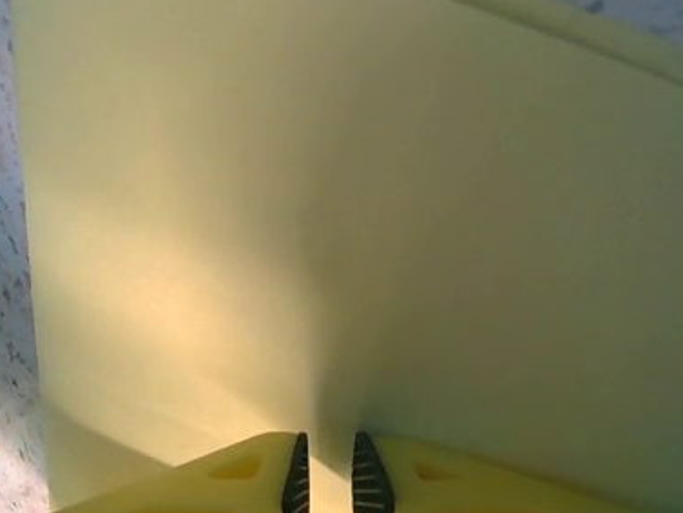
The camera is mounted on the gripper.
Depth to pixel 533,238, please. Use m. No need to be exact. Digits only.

0.07

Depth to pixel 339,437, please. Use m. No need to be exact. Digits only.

0.09

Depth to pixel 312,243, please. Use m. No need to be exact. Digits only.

0.08

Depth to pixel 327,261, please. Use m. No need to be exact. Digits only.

0.08

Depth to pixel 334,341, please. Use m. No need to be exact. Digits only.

0.09

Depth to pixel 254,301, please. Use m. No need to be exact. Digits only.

0.09

